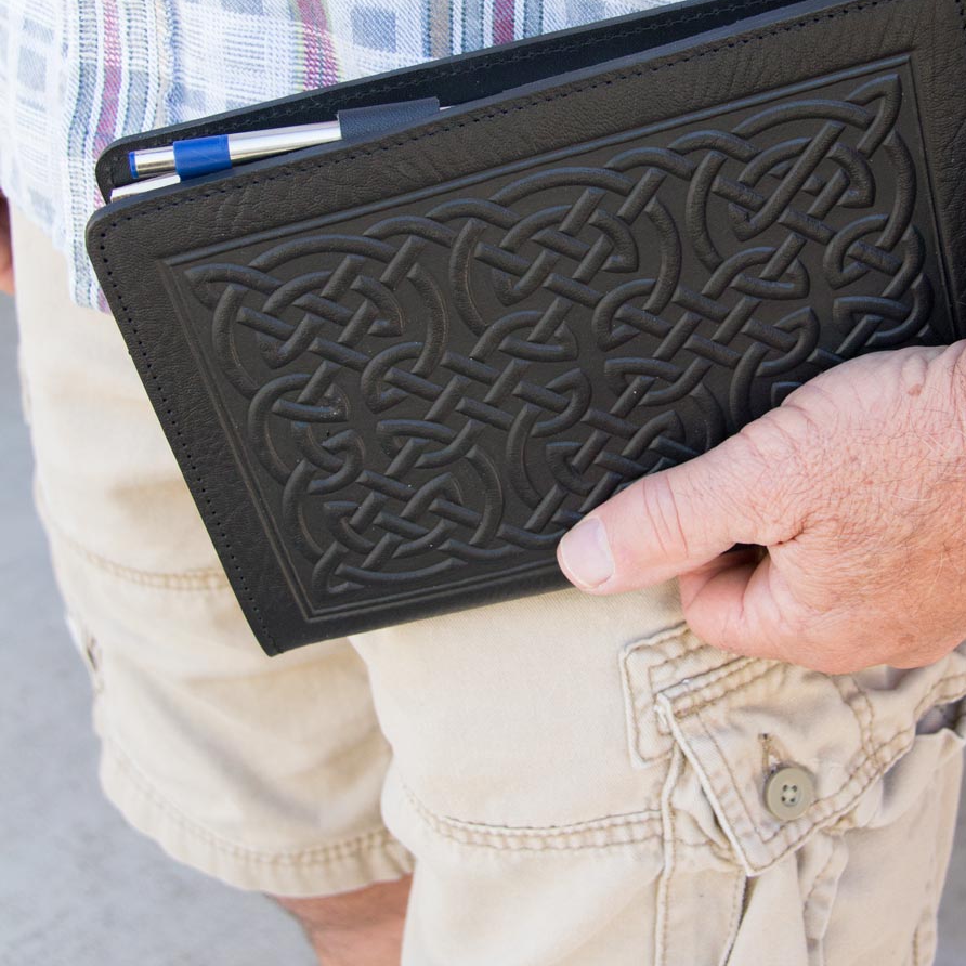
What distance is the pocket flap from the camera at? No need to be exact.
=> around 50 cm
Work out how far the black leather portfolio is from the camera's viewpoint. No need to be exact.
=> around 47 cm
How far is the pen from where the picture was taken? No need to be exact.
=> around 46 cm
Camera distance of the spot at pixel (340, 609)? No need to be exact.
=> around 51 cm
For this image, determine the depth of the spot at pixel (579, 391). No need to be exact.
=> around 48 cm
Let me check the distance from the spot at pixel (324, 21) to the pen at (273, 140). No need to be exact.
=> around 4 cm
